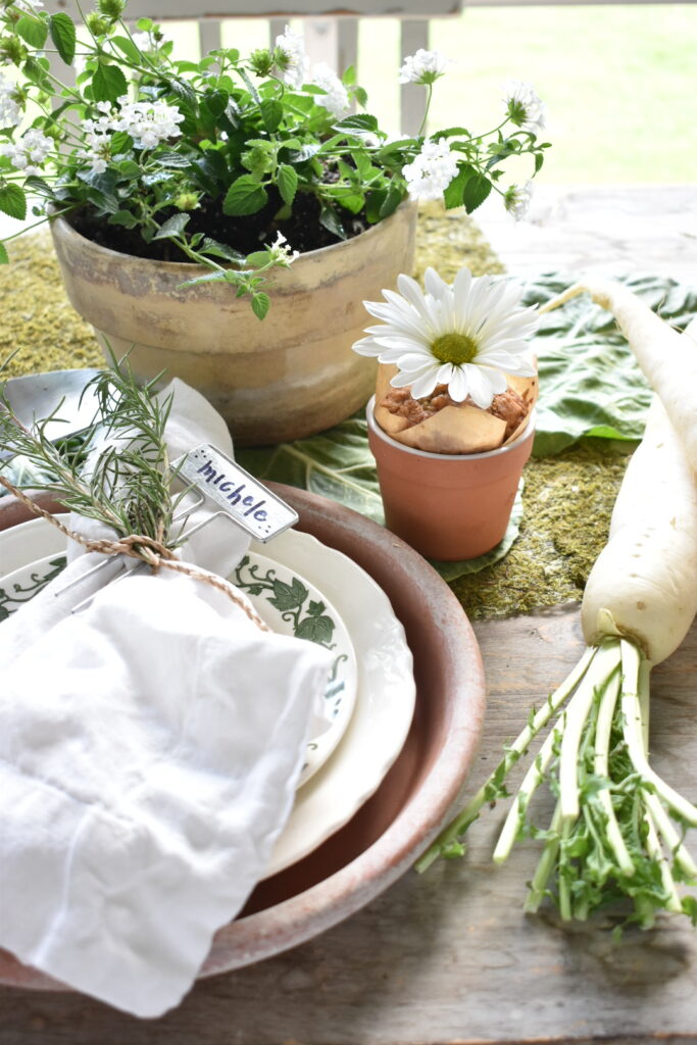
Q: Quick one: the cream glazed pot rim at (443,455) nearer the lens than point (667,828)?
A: No
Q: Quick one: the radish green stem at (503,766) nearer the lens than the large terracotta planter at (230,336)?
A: Yes
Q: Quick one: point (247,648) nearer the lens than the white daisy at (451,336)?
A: Yes
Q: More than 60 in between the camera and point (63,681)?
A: No
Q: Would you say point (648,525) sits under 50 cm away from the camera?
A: No
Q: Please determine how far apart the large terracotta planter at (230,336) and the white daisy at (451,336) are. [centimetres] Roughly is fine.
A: 13 cm
